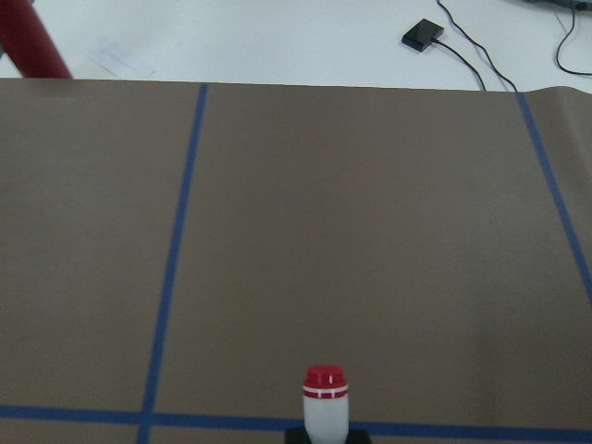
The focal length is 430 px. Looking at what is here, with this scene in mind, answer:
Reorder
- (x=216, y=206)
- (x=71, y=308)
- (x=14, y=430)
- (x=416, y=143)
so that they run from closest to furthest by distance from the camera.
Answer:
(x=14, y=430) < (x=71, y=308) < (x=216, y=206) < (x=416, y=143)

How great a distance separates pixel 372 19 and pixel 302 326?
61.2 cm

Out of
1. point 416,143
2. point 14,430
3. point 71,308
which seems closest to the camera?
point 14,430

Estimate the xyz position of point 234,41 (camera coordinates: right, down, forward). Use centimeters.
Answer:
(-10.7, -31.6, 74.3)

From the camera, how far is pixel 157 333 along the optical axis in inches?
15.07

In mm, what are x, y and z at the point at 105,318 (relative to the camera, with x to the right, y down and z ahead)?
(-173, 86, 390)

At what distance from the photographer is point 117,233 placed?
43.4 cm

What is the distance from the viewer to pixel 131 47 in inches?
28.92

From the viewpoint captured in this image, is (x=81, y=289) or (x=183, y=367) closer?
(x=183, y=367)

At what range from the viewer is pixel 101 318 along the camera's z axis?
390 millimetres

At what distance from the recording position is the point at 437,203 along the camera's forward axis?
44.8cm

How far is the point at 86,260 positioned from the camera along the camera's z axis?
0.420 metres

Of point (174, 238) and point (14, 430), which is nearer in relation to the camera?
point (14, 430)

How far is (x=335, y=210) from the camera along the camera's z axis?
0.445 m

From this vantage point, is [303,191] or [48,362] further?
[303,191]

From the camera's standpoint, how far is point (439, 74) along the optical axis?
0.699 meters

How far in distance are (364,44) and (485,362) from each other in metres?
0.564

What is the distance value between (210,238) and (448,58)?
52.9 centimetres

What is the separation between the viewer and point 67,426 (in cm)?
34.5

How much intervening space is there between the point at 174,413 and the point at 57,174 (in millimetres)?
293

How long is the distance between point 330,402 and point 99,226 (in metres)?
0.364

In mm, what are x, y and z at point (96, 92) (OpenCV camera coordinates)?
(-249, -165, 536)

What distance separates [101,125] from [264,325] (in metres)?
0.314
